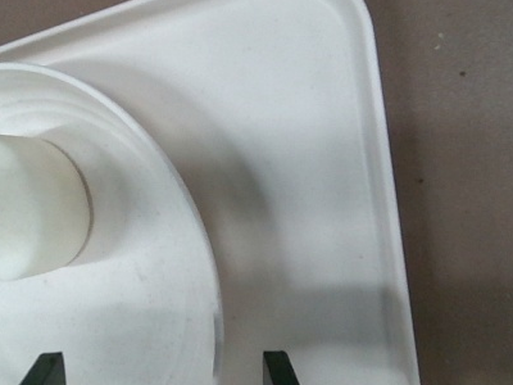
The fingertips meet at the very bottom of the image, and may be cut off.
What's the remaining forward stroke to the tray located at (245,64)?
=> ~3.3 centimeters
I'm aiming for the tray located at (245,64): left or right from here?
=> Right
